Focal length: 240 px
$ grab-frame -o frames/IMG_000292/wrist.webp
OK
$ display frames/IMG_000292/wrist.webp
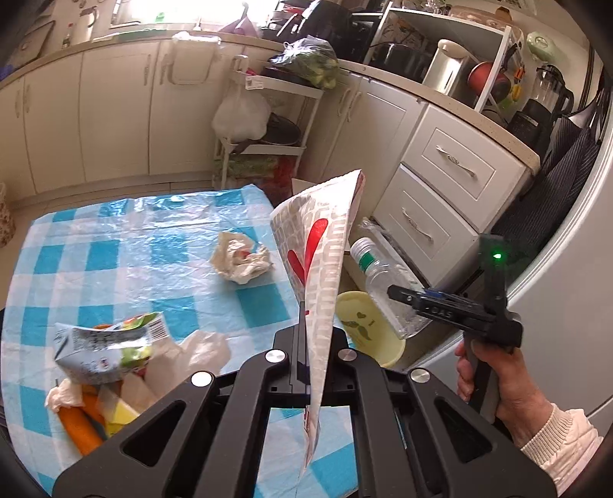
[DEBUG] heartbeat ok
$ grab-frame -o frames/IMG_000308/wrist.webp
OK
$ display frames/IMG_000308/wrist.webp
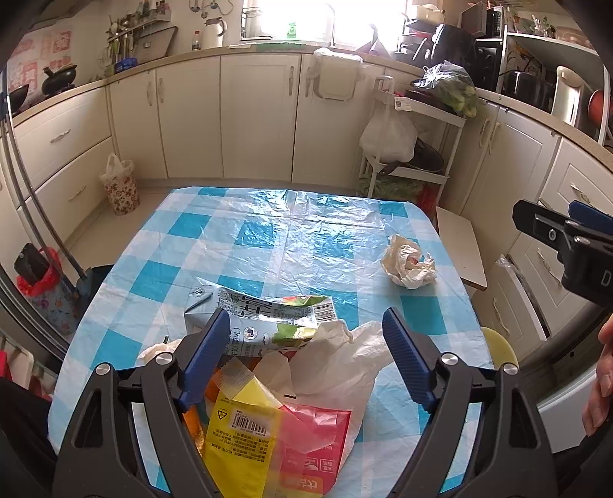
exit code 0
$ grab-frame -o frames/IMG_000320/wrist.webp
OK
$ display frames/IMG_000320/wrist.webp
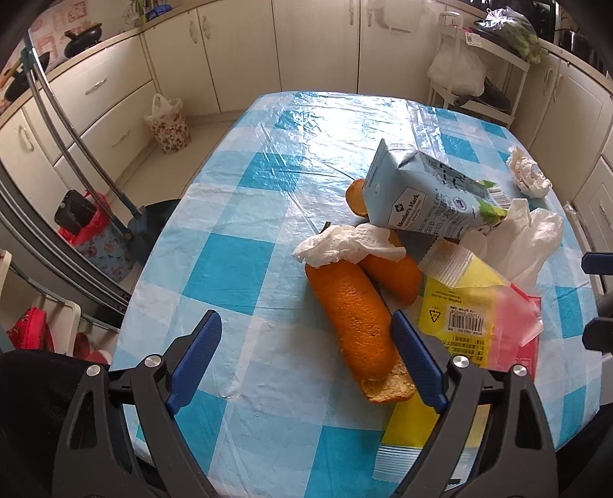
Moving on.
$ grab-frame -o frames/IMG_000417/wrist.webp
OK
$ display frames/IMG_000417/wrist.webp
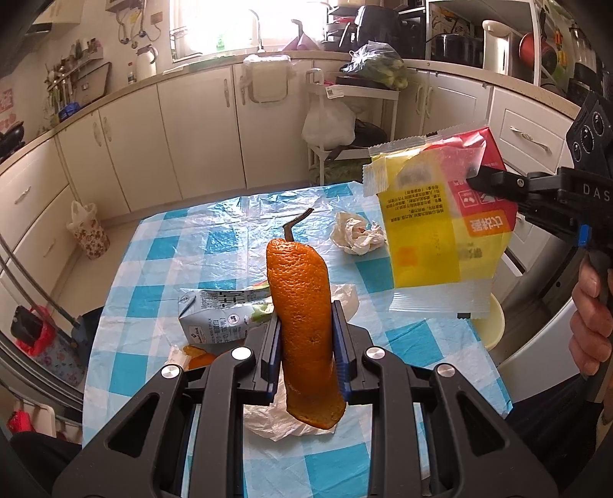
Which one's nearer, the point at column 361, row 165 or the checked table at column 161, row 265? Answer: It looks like the checked table at column 161, row 265 is nearer.
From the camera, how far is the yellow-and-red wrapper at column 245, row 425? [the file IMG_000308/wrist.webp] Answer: I'd estimate 132 mm.
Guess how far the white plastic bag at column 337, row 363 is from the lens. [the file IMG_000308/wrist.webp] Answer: 176 mm from the camera.
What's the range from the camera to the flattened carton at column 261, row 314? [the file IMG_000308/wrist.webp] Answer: I'd estimate 186 mm.
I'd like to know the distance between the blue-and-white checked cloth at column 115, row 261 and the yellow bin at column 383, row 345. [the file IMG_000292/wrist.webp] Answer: It's about 636 mm.
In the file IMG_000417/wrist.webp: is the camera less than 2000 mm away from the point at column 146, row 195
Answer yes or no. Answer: Yes
